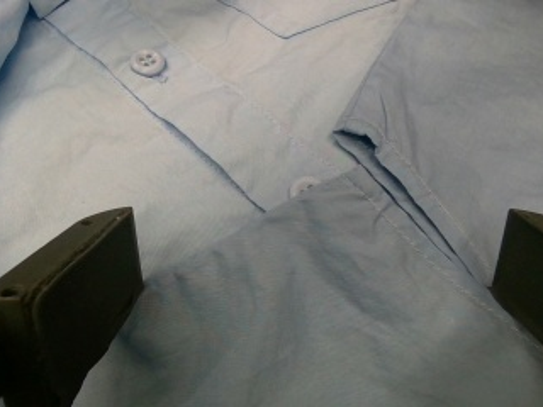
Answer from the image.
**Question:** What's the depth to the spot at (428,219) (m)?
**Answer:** About 0.093 m

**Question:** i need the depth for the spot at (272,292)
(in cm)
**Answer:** About 9.5 cm

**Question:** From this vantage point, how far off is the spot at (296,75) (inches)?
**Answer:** About 5.2 in

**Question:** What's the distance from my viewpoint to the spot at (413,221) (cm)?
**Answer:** About 9.4 cm

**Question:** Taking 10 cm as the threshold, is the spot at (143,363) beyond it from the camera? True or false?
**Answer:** False

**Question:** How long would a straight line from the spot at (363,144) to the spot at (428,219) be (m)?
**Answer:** About 0.027 m

